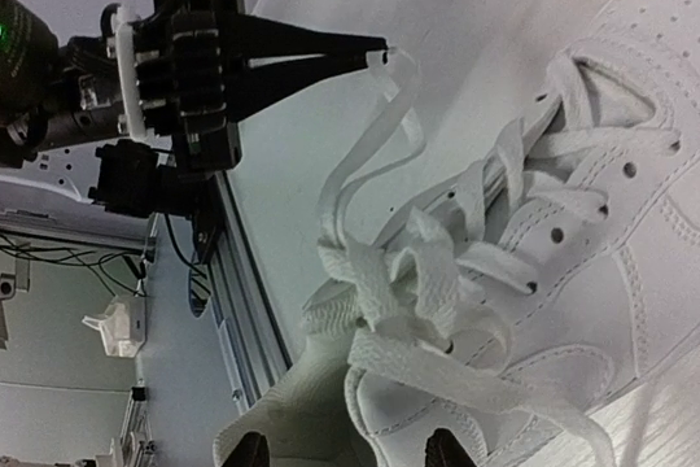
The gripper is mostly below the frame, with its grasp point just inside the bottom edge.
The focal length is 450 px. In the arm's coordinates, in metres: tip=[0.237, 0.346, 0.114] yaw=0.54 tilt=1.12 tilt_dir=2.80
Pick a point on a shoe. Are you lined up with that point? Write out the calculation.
Shoe: at (552, 276)
Spot straight below the gripper: (412, 436)
Offset right in the picture ≈ 0.032 m
Offset up in the picture ≈ 0.039 m
Picture right, in the arm's axes = (cos(yaw), sin(yaw)) = (cos(0.54), sin(0.54)) = (0.858, 0.514)
Picture up, in the arm's axes = (-sin(yaw), cos(yaw)) = (-0.514, 0.858)
Move = offset right · picture right + offset up · picture up = 0.032 · (0.858, 0.514) + 0.039 · (-0.514, 0.858) = (0.007, 0.050) m
Goal = tip + move = (0.237, 0.346) + (0.007, 0.050) = (0.244, 0.396) m
Distance to move = √(0.007² + 0.050²) = 0.050 m
Lined up (within 0.02 m)? 0.050 ≥ 0.02, so no
